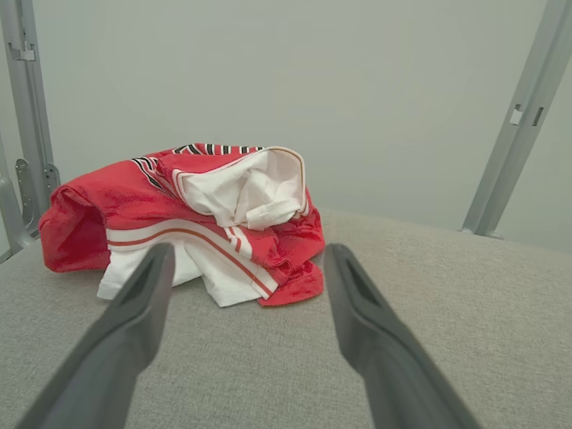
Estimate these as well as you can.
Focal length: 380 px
Question: At a 10 cm opening, is the white fabric at (250, 194) narrow enough for the gripper fingers? (yes/no)
Answer: yes

Question: Which lateral direction should the red cloth at (119, 197) be displaced in so that it is horizontally centred in the frame, the camera remaining stationary?
Answer: right

Question: Horizontally, relative to the red cloth at (119, 197), is the white fabric at (250, 194) left or right in the picture?
Answer: right

Question: Horizontal direction for moving the red cloth at (119, 197) to the garment at (205, 197)? (left/right)
Answer: right

